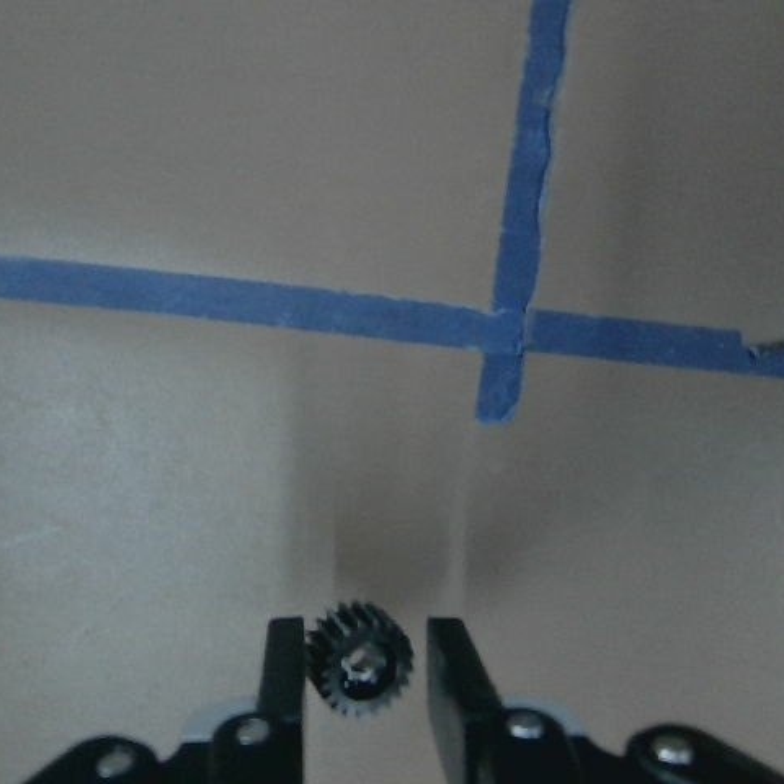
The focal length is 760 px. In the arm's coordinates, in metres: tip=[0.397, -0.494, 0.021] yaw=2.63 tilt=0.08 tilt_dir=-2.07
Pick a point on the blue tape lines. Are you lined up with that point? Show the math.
Blue tape lines: at (510, 327)
Going straight down, the gripper lands at: (362, 653)
Offset right in the image ≈ 0.037 m
Offset up in the image ≈ 0.071 m
Image right, in the arm's axes = (cos(yaw), sin(yaw)) = (cos(2.63), sin(2.63)) = (-0.872, 0.490)
Image up, in the arm's axes = (-sin(yaw), cos(yaw)) = (-0.490, -0.872)
Move = offset right · image right + offset up · image up = 0.037 · (-0.872, 0.490) + 0.071 · (-0.490, -0.872) = (-0.067, -0.044) m
Target = tip + move = (0.397, -0.494) + (-0.067, -0.044) = (0.330, -0.538) m
Distance to move = √((-0.067)² + (-0.044)²) = 0.080 m
Lined up (within 0.02 m)? 0.080 ≥ 0.02, so no
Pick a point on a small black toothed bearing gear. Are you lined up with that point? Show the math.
Small black toothed bearing gear: at (358, 662)
Going straight down, the gripper lands at: (362, 653)
Offset right in the image ≈ -0.001 m
Offset up in the image ≈ -0.003 m
Image right, in the arm's axes = (cos(yaw), sin(yaw)) = (cos(2.63), sin(2.63)) = (-0.872, 0.490)
Image up, in the arm's axes = (-sin(yaw), cos(yaw)) = (-0.490, -0.872)
Move = offset right · image right + offset up · image up = -0.001 · (-0.872, 0.490) + (-0.003) · (-0.490, -0.872) = (0.002, 0.002) m
Target = tip + move = (0.397, -0.494) + (0.002, 0.002) = (0.399, -0.492) m
Distance to move = √(0.002² + 0.002²) = 0.003 m
Lined up (within 0.02 m)? 0.003 < 0.02, so yes
